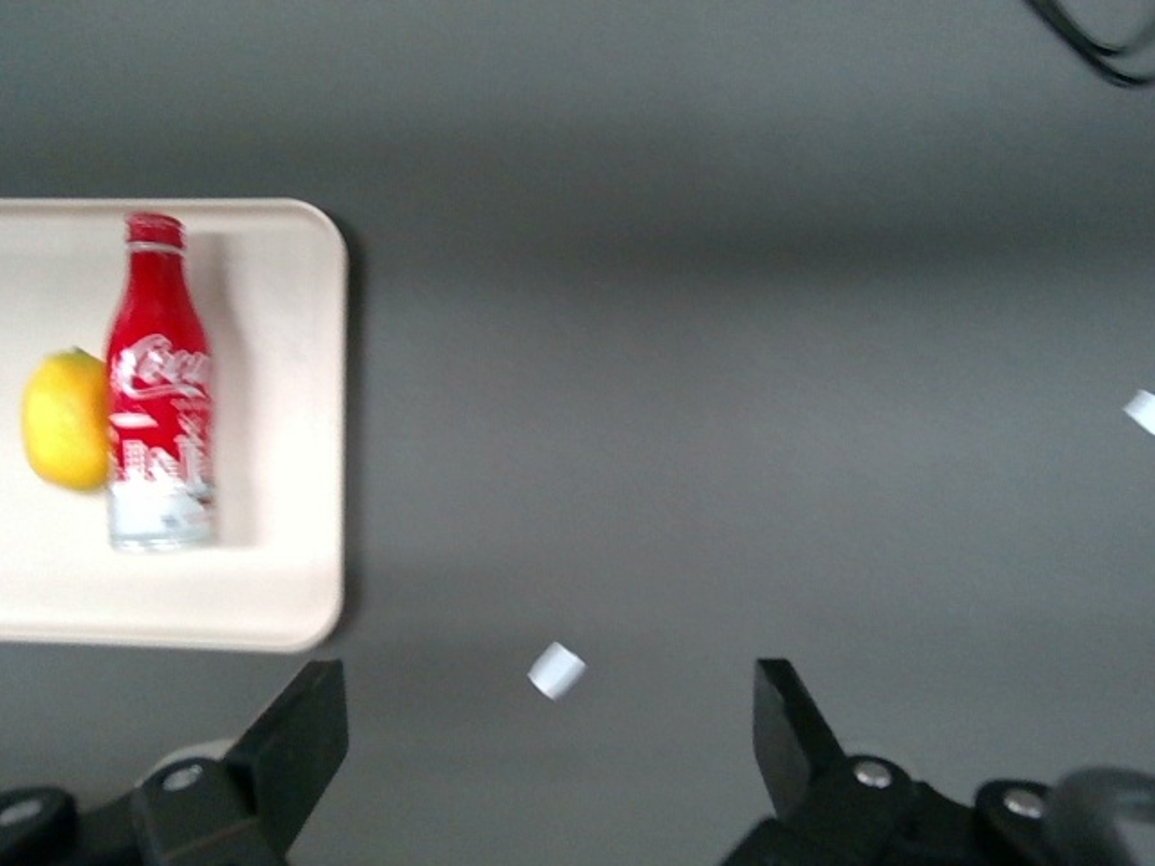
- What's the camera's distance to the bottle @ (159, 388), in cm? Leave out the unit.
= 37
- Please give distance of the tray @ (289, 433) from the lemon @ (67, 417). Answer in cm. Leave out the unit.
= 11
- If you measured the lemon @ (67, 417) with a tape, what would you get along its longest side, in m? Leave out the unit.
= 0.08
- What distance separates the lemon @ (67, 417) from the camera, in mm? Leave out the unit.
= 372
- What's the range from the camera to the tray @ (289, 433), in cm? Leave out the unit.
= 41
